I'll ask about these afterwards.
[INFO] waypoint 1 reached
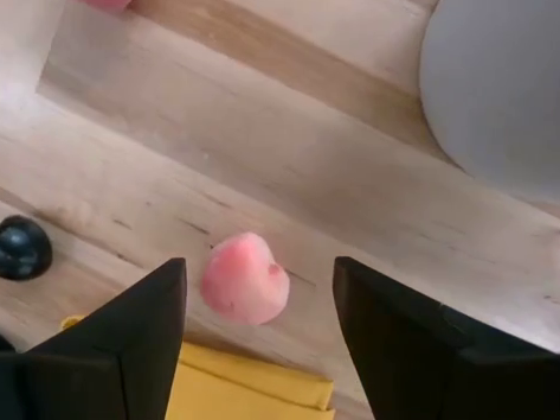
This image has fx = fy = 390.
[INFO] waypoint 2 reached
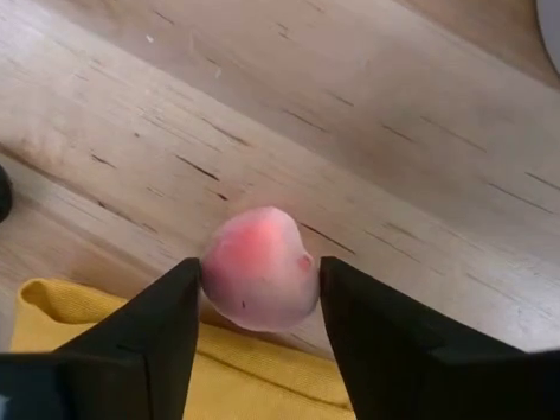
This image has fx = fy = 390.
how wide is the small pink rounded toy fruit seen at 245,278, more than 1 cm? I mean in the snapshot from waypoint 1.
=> yes
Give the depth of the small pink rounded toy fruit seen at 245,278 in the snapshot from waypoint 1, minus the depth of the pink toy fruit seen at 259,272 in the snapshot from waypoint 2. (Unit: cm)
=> 4
